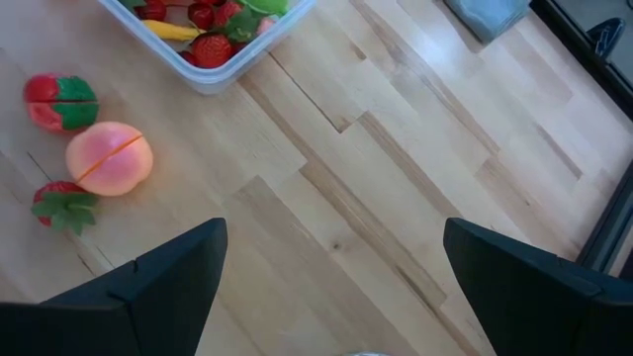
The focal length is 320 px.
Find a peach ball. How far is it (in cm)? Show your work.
Location: (109, 151)
Edges: (89, 128), (130, 190)
Size in the image = sqrt((130 - 89)**2 + (190 - 128)**2) = 74 px
Real size ~ 5.0 cm
Depth = focal length * real size / size in the image = 320 * 5.0 / 74 = 21.6 cm
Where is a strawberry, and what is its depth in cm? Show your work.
Location: (64, 203)
Edges: (59, 229), (70, 182)
Size in the image = sqrt((70 - 59)**2 + (229 - 182)**2) = 48 px
Real size ~ 3.3 cm
Depth = focal length * real size / size in the image = 320 * 3.3 / 48 = 22.0 cm
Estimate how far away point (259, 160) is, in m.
0.289
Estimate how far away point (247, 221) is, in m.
0.273
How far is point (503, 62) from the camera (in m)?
0.406
